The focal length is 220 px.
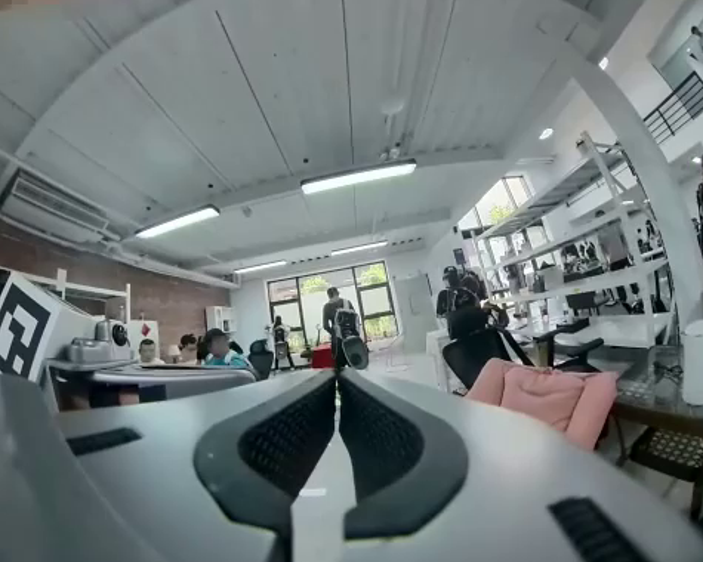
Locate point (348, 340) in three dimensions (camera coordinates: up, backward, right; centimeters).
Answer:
(-80.3, -294.9, -3.7)

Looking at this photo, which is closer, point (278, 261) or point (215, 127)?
point (215, 127)

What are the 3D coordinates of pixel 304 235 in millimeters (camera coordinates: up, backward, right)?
(879, -4235, -927)

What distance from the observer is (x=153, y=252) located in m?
3.44

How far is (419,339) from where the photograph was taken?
5.22 metres

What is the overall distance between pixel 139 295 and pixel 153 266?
572mm

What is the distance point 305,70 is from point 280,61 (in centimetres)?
19.3

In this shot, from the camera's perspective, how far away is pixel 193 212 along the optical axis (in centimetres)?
202.2

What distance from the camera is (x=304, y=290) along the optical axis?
574.8cm

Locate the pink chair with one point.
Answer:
(546, 395)

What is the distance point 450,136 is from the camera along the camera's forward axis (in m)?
2.10

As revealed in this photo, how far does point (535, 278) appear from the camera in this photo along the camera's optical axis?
1948 millimetres

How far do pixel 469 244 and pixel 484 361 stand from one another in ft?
18.87

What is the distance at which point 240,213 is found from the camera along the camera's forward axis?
9.723ft

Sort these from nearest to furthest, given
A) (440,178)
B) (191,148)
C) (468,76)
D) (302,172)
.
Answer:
(468,76) < (191,148) < (302,172) < (440,178)

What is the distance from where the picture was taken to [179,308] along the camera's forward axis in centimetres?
396.3

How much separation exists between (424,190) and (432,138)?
1209mm
